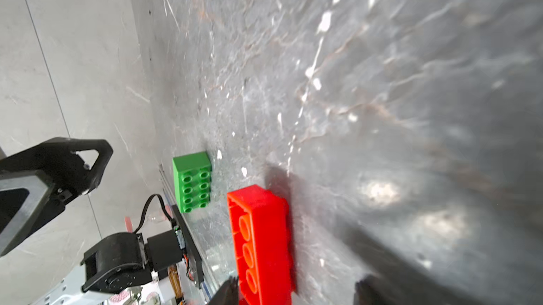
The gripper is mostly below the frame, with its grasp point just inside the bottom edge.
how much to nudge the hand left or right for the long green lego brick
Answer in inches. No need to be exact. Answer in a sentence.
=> The left-right offset of the long green lego brick with respect to the end effector is 4 in left.
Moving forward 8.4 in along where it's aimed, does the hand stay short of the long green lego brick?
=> No.
